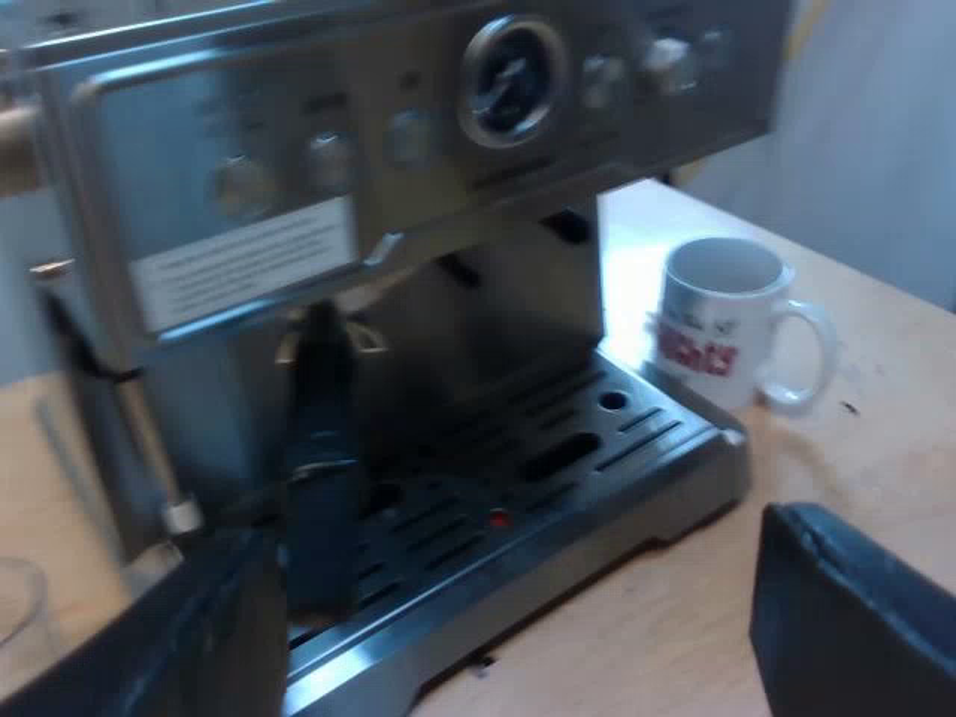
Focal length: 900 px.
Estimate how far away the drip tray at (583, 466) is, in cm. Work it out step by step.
True size ≈ 11.1 cm
Edges: (430, 442), (537, 610)
Size in the image = √((537 − 430)² + (610 − 442)²) = 199 px
Distance = focal length × true size / size in the image = 900 × 11.1 / 199 = 50.2 cm
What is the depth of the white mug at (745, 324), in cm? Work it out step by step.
True size ≈ 10.7 cm
Edges: (656, 320), (832, 328)
Size in the image = √((832 − 656)² + (328 − 320)²) = 176 px
Distance = focal length × true size / size in the image = 900 × 10.7 / 176 = 54.7 cm
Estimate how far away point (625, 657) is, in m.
0.455
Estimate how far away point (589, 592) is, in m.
0.489
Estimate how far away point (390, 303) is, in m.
0.466
